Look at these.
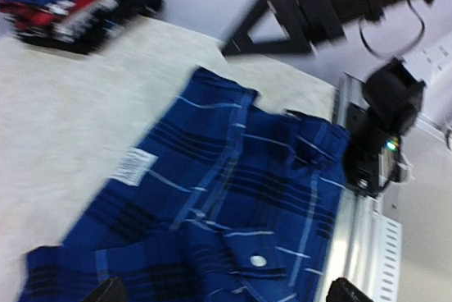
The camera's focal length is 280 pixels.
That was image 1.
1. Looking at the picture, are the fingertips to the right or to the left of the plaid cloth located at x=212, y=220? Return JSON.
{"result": "right"}
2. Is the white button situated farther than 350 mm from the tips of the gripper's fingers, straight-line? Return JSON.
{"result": false}
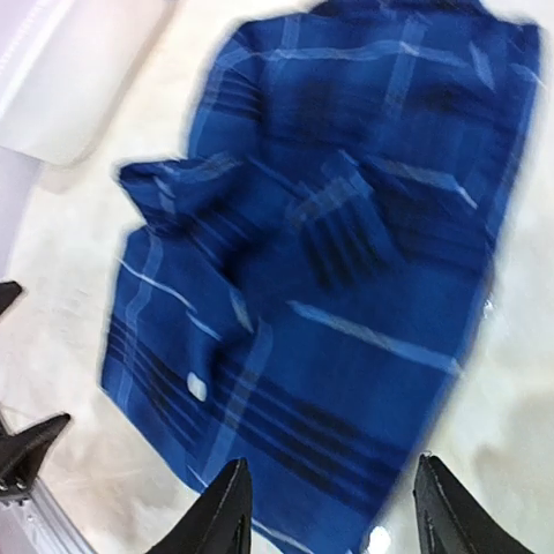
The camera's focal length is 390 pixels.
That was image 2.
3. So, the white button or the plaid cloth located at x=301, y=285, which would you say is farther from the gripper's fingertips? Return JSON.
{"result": "white button"}
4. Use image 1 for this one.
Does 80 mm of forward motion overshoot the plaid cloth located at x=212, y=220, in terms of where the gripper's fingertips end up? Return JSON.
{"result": false}
